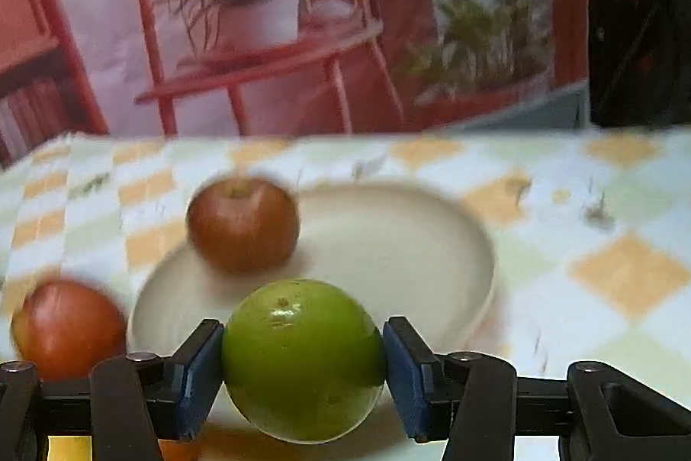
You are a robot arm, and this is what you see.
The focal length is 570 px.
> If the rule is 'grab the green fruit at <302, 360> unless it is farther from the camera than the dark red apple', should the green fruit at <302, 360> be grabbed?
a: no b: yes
b: yes
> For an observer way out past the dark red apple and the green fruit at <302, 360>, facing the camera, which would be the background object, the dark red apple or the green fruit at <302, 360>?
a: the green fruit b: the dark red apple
a: the green fruit
